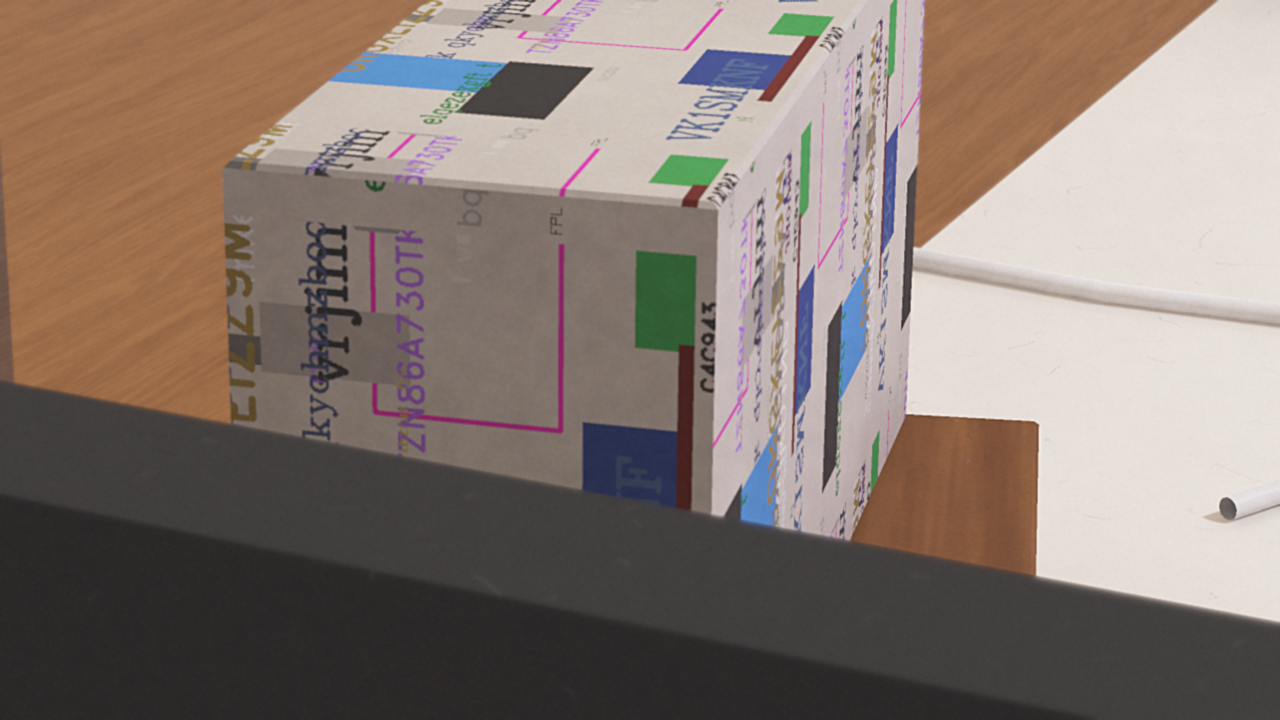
the spot at <441, 238> depth value: 41.8 cm
the spot at <802, 292> depth value: 47.5 cm
the spot at <40, 271> depth value: 290.0 cm
the spot at <553, 266> depth value: 41.6 cm
